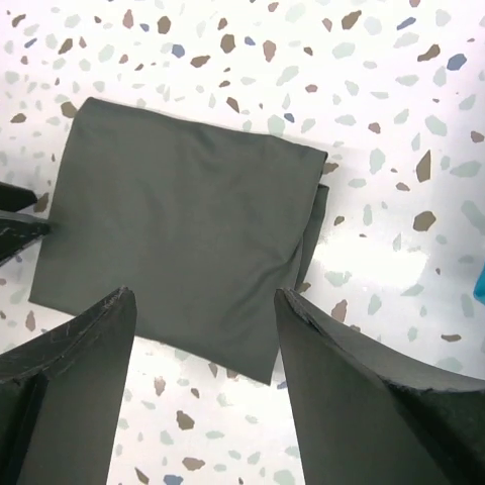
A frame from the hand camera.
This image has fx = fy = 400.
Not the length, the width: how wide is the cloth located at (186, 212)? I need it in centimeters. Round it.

26 cm

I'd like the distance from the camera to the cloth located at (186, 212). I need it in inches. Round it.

15 in

